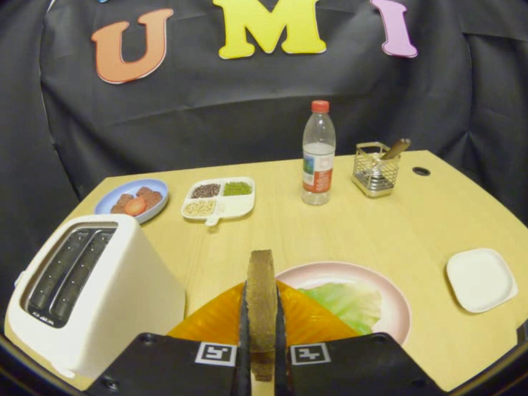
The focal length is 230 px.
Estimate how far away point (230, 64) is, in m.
0.638
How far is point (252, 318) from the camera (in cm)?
9.4
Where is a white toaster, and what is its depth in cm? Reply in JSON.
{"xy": [99, 294], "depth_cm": 10.8}
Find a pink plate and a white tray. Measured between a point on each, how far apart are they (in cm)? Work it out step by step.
Pink plate: at (318, 273), depth ≈ 29.2 cm
White tray: at (232, 207), depth ≈ 46.8 cm
Offset across the image ≈ 16.7 cm
Depth offset = 46.8 − 29.2 = 17.6 cm
Total distance = √(offset across the image² + depth offset²) = √(16.7² + 17.6²) = 24.3 cm
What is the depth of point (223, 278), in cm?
31.3
